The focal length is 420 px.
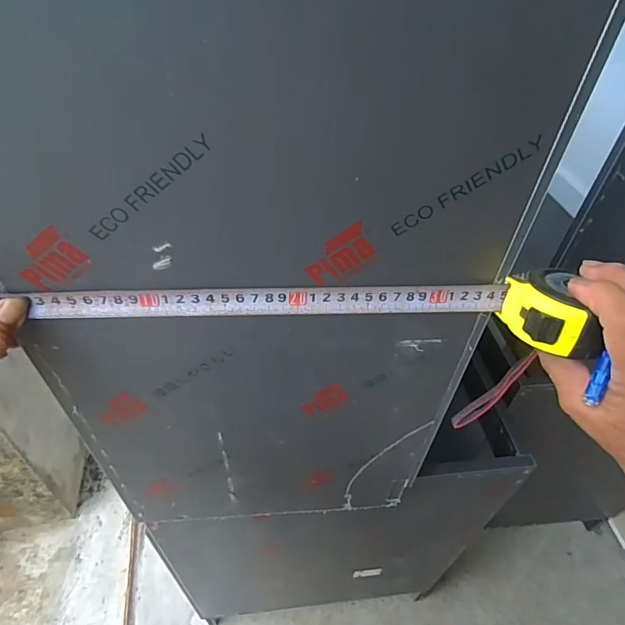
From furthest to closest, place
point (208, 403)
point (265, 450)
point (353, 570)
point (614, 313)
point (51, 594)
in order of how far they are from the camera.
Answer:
point (51, 594), point (353, 570), point (265, 450), point (208, 403), point (614, 313)

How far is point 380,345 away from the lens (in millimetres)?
332

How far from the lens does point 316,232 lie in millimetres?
277

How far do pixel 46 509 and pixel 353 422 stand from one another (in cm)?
121.7

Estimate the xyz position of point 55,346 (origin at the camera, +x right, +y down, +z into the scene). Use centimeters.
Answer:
(-19.1, 2.5, 31.0)

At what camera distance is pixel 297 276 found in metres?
0.285

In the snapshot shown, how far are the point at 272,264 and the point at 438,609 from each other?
1.298 meters

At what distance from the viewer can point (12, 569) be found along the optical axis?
120.3 cm

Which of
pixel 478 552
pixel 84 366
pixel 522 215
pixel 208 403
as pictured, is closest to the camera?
pixel 522 215

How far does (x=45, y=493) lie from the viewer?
115.8 centimetres

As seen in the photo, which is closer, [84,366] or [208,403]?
[84,366]

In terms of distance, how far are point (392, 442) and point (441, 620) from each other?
1.039 meters

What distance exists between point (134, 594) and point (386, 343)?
123.4 cm

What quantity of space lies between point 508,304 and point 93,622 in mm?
1365

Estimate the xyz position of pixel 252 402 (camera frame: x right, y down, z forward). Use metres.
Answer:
(-0.054, 0.080, 0.375)

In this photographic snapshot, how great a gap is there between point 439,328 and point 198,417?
230mm

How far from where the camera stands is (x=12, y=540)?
4.115 ft

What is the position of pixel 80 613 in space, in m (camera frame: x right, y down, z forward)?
(-0.625, 0.810, 1.127)

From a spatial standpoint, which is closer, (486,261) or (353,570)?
(486,261)

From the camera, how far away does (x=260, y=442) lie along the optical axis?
0.420 metres

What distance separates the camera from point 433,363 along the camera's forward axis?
35.9cm

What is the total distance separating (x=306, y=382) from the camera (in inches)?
14.07

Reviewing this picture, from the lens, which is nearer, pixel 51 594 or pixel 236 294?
pixel 236 294
